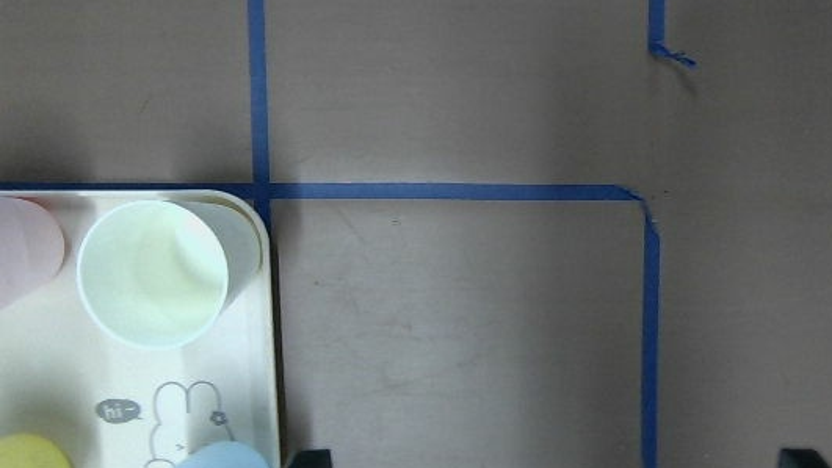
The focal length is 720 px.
Toward which side of the picture must the pink cup at 33,246 be pushed to come into line with the gripper? -> right
Picture the gripper moving 21 in forward the way it points: would its fingertips end up short of the pink cup at 33,246? Write 1 for yes and 0 for no. -> 0
